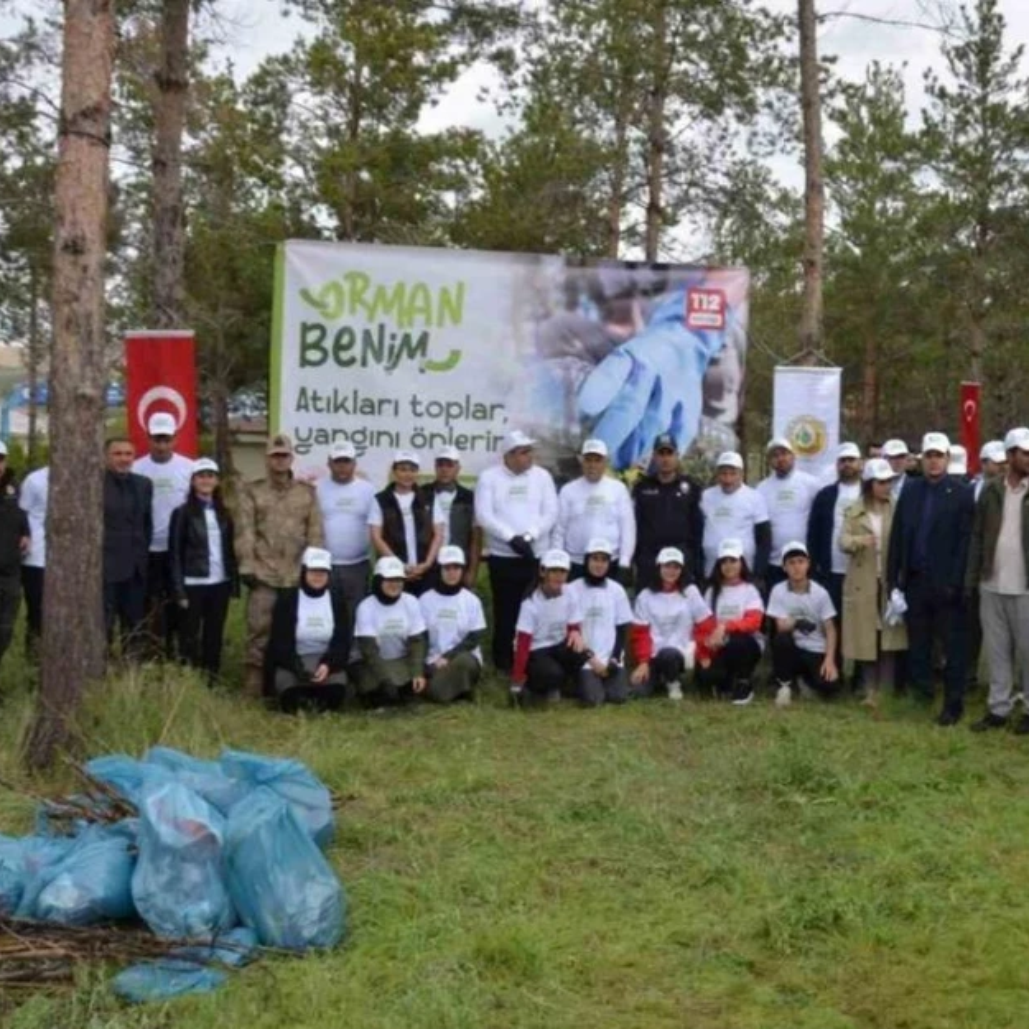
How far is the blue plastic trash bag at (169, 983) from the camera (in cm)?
476.2
